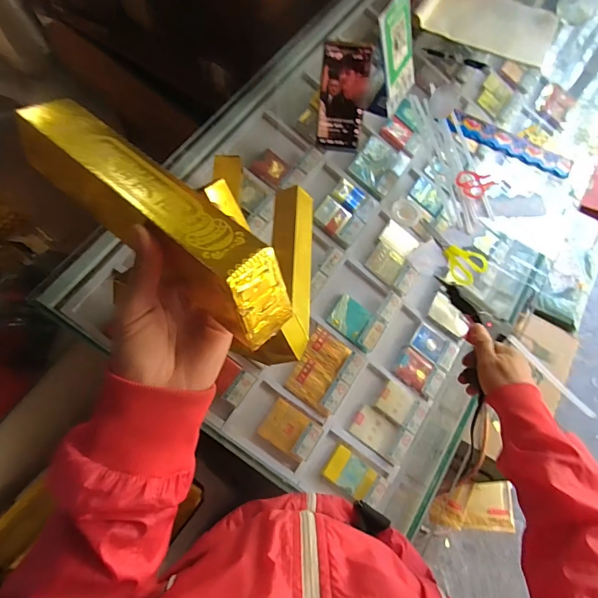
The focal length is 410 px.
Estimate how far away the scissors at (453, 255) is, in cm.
63.5
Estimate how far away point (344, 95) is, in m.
0.65
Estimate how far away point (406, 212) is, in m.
0.67
